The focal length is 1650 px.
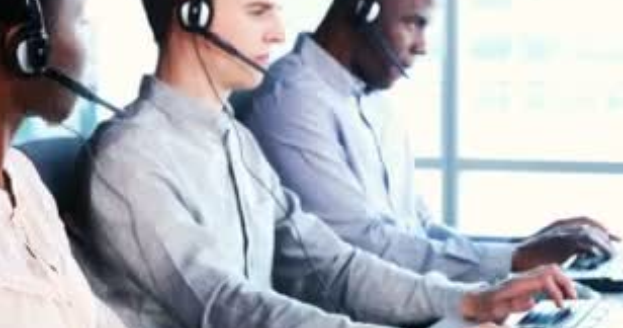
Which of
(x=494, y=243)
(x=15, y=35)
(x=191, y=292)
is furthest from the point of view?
(x=494, y=243)

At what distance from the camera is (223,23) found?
236 cm

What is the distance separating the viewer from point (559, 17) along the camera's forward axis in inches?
231

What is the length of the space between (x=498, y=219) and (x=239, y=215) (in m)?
3.63

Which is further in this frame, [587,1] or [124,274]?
[587,1]

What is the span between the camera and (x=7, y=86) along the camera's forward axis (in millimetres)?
1563

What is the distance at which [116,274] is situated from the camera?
214 centimetres

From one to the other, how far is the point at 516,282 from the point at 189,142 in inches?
18.9

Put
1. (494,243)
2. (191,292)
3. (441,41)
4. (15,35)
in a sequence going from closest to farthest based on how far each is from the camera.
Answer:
1. (15,35)
2. (191,292)
3. (494,243)
4. (441,41)

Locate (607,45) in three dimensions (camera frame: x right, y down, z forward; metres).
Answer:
(1.05, -0.42, 5.83)

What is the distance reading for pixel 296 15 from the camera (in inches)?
232

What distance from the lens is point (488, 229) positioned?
587cm

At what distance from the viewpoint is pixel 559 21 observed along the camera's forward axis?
586 cm

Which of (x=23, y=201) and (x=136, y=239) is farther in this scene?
(x=136, y=239)

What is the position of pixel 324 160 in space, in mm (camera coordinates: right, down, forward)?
(22, -5, 2804)

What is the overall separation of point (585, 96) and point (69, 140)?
12.9 feet

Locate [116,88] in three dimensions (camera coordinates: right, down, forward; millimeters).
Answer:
(-598, -232, 5034)

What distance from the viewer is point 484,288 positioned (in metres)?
2.27

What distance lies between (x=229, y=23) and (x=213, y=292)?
459 mm

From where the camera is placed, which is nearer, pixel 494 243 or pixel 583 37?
pixel 494 243

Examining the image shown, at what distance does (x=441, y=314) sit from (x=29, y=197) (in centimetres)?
86

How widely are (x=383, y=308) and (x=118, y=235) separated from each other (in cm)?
52

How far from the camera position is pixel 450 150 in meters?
5.83
